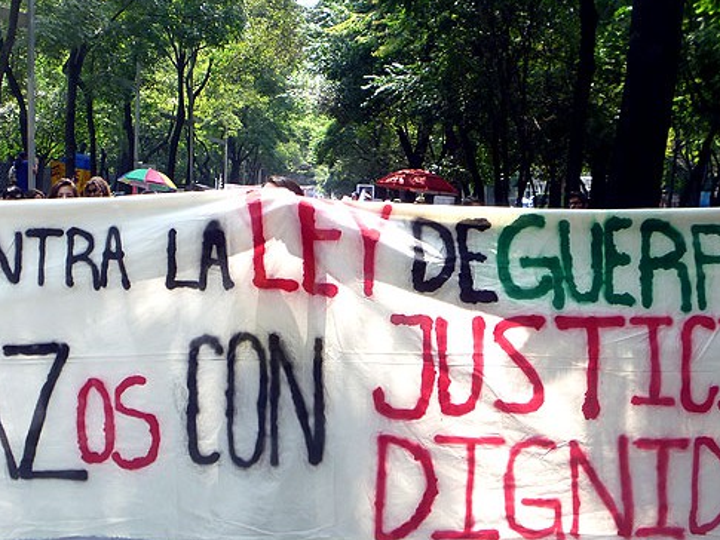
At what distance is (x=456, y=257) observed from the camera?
16.9ft

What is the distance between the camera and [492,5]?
22.2 metres

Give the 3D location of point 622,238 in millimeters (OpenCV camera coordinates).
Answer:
(1127, -137, 5206)

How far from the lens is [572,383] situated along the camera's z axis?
5.10m

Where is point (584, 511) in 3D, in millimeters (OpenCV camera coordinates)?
(933, 1004, 5057)

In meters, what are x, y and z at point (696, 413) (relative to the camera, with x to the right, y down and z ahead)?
(1.42, 0.60, 5.13)

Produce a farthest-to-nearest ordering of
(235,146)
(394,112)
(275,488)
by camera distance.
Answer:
1. (235,146)
2. (394,112)
3. (275,488)

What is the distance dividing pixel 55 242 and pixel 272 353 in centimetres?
106

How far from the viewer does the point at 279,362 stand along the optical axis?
5076 millimetres

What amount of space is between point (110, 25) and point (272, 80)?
21.4 metres

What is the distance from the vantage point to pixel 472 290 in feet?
16.8

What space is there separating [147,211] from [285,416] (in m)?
1.06

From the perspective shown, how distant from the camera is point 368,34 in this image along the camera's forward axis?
92.3 feet

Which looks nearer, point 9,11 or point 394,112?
point 9,11

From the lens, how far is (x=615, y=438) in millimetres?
5096

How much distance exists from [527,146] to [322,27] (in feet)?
31.6

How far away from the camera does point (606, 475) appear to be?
200 inches

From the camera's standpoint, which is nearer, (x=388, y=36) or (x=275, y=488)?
(x=275, y=488)

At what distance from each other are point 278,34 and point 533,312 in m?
39.6

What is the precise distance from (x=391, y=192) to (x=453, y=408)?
38186mm

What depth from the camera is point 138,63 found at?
105 ft

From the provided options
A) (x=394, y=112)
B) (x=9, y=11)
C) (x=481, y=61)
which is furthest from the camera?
(x=394, y=112)

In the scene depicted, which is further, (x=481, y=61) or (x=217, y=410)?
(x=481, y=61)
